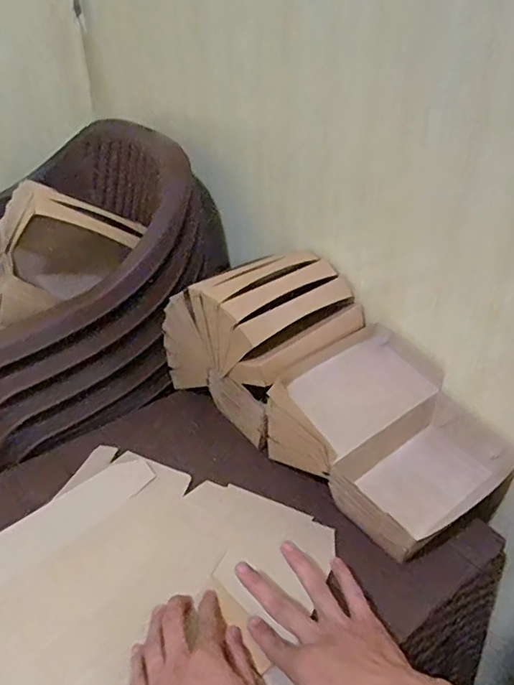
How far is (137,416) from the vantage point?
2.549ft

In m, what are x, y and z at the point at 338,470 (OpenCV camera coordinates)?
(0.087, 0.137, 0.579)

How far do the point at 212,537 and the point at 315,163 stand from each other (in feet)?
1.575

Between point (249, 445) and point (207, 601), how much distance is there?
0.211 metres

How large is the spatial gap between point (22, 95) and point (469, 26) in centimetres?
97.8

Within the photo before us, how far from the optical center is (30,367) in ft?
2.366

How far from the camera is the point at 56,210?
732 mm

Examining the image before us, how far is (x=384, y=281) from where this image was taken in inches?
26.83

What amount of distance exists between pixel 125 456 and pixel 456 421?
0.414 m

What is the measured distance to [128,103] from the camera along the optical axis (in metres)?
1.042

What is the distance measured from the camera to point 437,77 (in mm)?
535

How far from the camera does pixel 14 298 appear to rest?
720 millimetres

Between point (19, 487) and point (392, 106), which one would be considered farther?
point (19, 487)

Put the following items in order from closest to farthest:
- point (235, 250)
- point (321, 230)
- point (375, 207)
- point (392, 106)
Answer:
point (392, 106)
point (375, 207)
point (321, 230)
point (235, 250)

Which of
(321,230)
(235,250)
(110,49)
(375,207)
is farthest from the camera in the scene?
(110,49)

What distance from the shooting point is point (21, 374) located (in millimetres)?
716

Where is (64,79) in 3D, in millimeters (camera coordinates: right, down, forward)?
(-403, -550, 1132)

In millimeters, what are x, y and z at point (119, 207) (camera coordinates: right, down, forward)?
(-246, -241, 969)

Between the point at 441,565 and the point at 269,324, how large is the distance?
0.327m

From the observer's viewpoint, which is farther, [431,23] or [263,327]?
[263,327]

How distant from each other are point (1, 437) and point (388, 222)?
55.8cm

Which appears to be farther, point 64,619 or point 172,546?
point 172,546

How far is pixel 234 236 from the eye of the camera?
91.7cm
